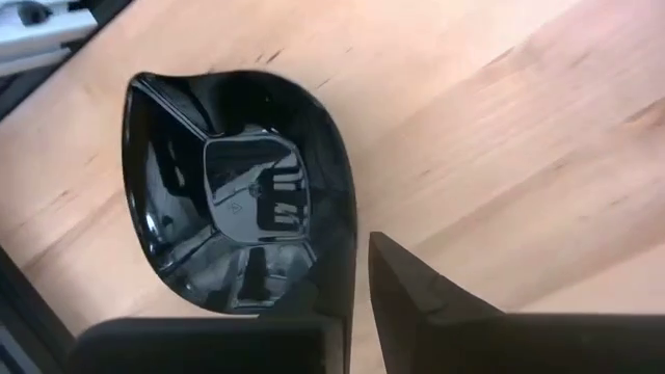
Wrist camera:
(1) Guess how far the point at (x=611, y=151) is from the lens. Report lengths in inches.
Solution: Close to 5.0 in.
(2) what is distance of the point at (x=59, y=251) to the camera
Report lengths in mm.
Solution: I'd estimate 157 mm.
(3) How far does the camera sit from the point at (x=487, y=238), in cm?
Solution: Its depth is about 13.7 cm.
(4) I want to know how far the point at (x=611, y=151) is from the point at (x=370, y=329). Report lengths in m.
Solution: Close to 0.120 m.
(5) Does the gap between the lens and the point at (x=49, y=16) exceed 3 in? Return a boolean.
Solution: true
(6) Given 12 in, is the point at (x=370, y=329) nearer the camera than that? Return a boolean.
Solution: true
